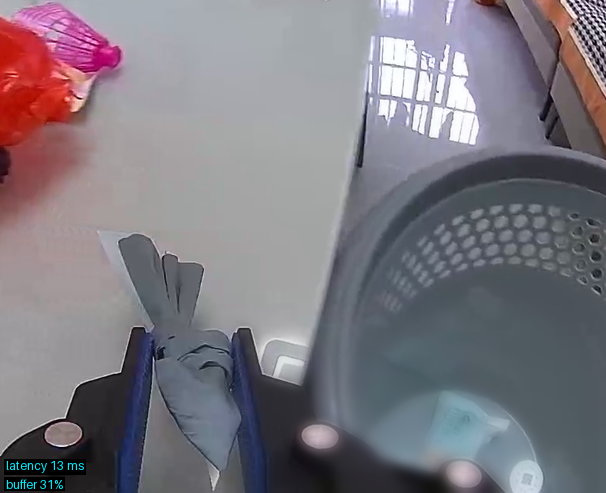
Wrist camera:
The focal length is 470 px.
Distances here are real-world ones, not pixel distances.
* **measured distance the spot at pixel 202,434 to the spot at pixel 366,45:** 0.24 m.
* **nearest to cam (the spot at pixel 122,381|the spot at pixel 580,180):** The spot at pixel 122,381.
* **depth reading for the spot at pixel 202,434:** 0.11 m.
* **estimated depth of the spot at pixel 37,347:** 0.15 m.
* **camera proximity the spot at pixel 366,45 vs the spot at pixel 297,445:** The spot at pixel 297,445.
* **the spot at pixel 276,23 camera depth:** 0.28 m.
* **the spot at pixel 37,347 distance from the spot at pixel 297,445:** 0.12 m.
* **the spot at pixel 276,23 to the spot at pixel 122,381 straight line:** 0.26 m.
